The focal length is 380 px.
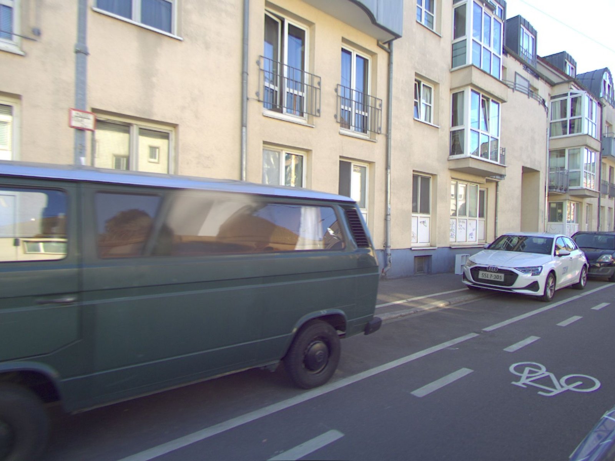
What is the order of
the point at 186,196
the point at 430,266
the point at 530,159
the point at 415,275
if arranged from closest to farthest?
the point at 186,196 → the point at 415,275 → the point at 430,266 → the point at 530,159

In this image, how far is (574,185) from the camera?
782 inches

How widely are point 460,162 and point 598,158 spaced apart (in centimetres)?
1475

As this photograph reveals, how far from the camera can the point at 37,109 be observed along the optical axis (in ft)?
16.9

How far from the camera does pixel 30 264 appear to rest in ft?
7.25

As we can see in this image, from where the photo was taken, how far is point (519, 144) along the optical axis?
16023 millimetres

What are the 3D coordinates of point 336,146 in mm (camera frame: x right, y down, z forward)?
(678, -1864, 8800)

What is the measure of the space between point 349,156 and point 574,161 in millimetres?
17565

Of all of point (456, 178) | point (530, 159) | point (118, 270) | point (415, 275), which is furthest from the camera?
point (530, 159)

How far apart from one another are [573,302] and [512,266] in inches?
50.7

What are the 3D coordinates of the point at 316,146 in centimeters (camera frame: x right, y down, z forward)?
(20, -179, 844)

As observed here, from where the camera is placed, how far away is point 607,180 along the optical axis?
24.3m

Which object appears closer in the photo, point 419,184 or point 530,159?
point 419,184

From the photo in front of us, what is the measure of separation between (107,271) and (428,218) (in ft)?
34.9

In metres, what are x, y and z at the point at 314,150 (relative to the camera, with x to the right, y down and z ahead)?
(0.16, -1.70, 8.40)

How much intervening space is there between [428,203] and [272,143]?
593cm

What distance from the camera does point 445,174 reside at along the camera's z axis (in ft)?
39.0

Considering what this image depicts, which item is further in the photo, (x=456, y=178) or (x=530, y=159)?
(x=530, y=159)

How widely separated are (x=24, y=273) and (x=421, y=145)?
10.5m

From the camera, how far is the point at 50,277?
88.0 inches

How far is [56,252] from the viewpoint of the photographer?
243cm

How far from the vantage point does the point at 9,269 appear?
2119 mm

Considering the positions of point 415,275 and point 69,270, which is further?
point 415,275
